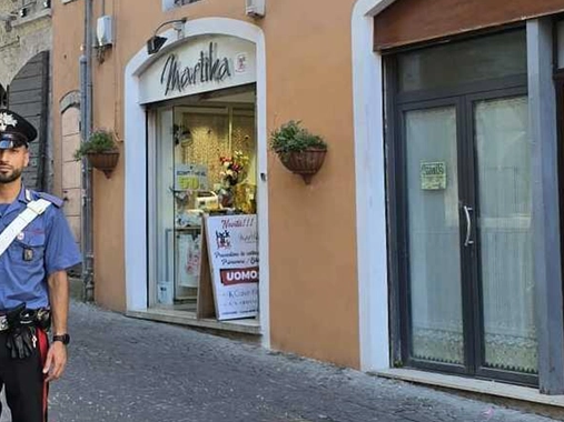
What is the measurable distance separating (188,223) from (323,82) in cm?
353

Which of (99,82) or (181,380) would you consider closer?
(181,380)

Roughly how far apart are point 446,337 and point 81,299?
620 centimetres

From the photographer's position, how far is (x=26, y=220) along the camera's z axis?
404 cm

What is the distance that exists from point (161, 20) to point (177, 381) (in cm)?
469

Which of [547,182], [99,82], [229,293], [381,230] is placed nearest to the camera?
[547,182]

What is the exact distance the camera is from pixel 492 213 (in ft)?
25.8

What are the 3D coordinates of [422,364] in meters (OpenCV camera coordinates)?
(1.13, 1.24, 8.43)

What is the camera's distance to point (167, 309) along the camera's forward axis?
11714mm

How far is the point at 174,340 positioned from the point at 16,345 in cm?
627

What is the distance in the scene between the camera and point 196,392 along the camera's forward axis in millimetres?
7696

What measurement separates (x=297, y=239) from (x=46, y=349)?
5.38 meters

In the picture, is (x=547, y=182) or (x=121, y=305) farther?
(x=121, y=305)

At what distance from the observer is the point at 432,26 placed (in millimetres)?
8097

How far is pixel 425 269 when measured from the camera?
27.7 feet

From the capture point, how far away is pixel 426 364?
8.39 m

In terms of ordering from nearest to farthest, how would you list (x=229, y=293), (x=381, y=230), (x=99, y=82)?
(x=381, y=230)
(x=229, y=293)
(x=99, y=82)

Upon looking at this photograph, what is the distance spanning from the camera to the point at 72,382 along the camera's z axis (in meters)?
7.89

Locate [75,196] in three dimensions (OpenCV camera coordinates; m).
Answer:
(-2.69, -0.20, 13.45)

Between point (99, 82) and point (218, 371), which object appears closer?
point (218, 371)

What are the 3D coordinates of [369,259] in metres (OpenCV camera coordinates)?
(0.72, 0.40, 8.55)

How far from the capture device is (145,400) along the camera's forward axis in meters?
7.35

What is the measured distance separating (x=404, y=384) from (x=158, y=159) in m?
4.86
